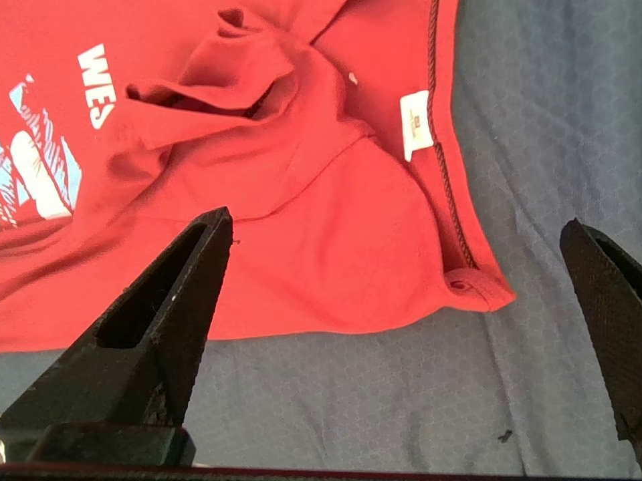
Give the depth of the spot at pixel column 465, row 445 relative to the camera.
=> 23.2 cm
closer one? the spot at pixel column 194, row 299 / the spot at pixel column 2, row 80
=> The spot at pixel column 194, row 299
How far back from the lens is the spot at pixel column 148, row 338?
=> 7.9 cm
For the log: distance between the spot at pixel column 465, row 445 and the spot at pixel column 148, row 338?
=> 21.3 cm
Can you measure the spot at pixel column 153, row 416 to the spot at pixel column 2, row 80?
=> 33.3 cm
